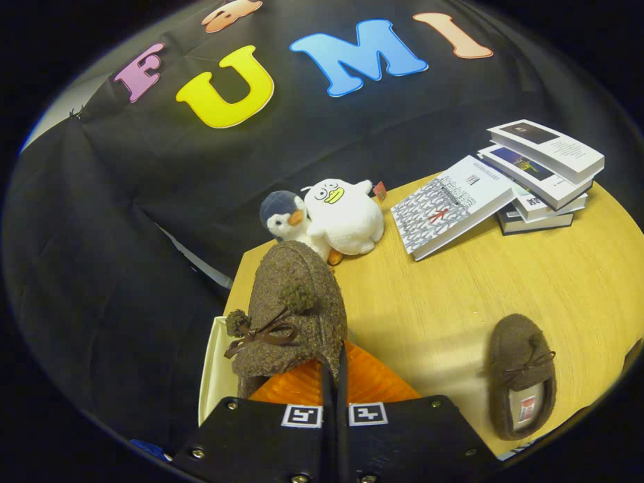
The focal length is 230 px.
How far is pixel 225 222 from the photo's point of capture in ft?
2.756

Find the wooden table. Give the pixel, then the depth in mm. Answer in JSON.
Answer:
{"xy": [475, 294], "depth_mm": 303}

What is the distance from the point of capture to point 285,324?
0.121 m

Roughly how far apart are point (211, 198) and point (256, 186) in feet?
0.615

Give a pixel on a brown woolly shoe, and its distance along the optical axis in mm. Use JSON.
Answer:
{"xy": [292, 308], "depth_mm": 127}

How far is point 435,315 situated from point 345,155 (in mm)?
586

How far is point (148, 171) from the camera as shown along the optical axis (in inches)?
25.67

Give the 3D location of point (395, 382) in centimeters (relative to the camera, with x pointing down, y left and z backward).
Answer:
(7.5, -3.4, -8.4)

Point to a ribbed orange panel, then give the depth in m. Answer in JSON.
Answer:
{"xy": [373, 381], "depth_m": 0.087}

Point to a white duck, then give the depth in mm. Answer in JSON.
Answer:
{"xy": [344, 217], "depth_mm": 456}

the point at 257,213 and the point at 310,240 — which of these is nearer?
the point at 310,240

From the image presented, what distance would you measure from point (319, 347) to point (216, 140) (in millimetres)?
769

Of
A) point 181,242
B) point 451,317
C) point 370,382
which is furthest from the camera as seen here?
point 181,242

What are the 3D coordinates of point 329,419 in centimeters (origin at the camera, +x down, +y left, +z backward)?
(7.7, -0.2, -6.1)

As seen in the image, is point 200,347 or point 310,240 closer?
point 310,240

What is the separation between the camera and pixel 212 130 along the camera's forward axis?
604 mm

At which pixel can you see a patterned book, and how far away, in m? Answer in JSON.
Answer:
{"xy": [450, 204], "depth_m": 0.386}

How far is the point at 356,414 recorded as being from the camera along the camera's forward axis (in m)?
0.058

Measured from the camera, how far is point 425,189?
0.473 m

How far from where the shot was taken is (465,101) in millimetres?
484

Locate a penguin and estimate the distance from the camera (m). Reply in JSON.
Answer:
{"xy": [284, 217], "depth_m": 0.441}

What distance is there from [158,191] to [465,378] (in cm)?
108.1

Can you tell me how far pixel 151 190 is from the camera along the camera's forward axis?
70.5cm
